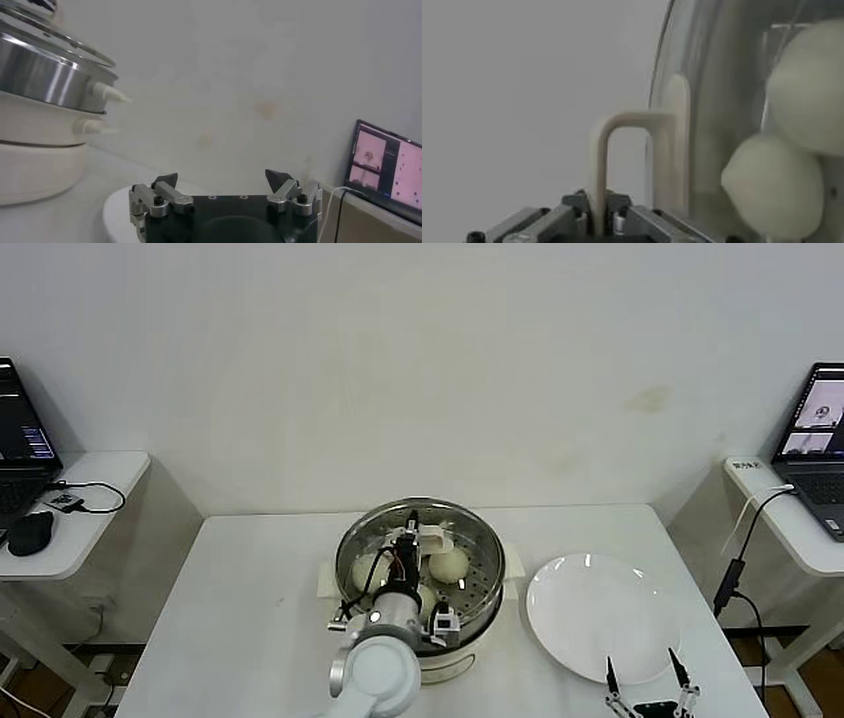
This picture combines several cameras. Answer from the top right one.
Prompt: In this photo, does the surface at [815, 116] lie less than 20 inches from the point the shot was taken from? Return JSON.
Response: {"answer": true}

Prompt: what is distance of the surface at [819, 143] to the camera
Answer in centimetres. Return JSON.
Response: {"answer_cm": 21.5}

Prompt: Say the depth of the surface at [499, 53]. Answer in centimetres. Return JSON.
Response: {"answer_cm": 50.8}

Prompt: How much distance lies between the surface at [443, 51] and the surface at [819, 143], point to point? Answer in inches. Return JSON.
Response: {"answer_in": 18.0}

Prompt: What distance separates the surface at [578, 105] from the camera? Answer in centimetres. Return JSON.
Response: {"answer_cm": 53.4}

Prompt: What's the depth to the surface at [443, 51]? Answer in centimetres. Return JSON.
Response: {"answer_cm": 49.2}

